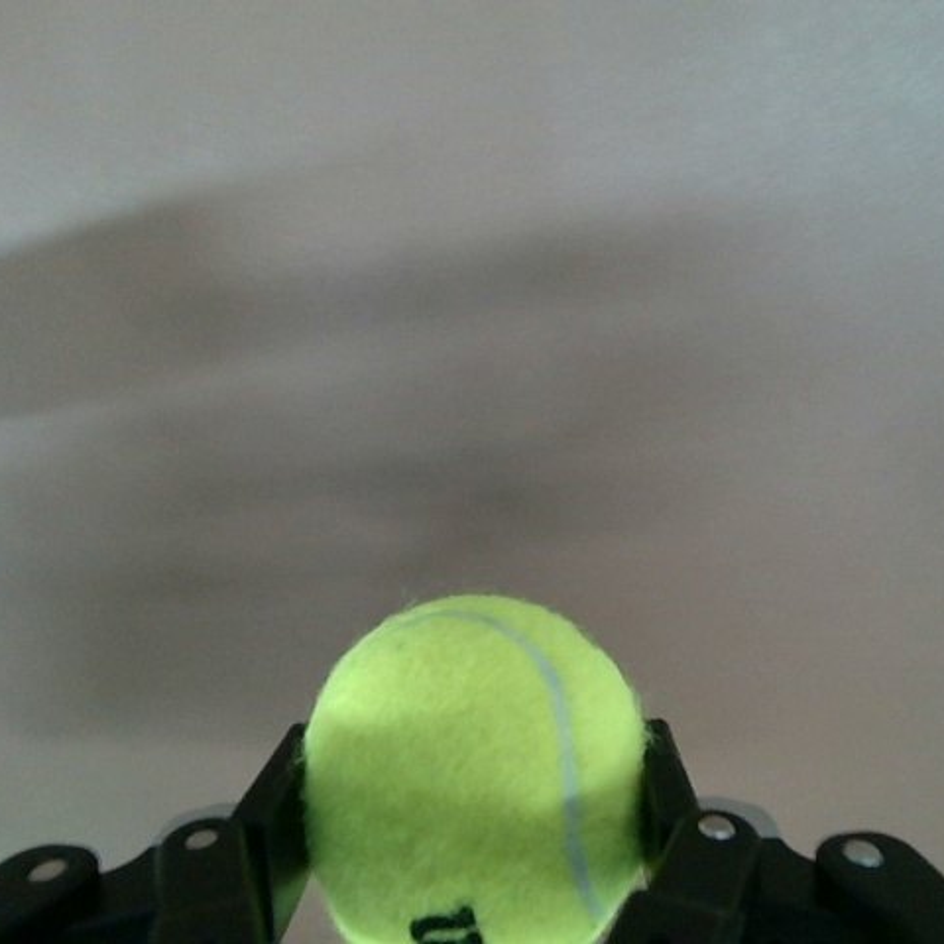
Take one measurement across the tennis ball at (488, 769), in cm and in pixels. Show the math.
True size ~ 6.0 cm
Endpoints: (307, 769), (642, 769)
Apparent size = 642 - 307 = 335 px
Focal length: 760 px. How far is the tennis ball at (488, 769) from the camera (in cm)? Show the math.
Distance from the camera = focal length * true size / apparent size = 760 * 6.0 / 335 = 13.6 cm
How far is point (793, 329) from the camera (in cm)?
31.3
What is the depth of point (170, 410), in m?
0.396
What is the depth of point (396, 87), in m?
0.314
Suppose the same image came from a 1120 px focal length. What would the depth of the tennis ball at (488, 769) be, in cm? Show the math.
Distance from the camera = focal length * true size / apparent size = 1120 * 6.0 / 335 = 20.1 cm
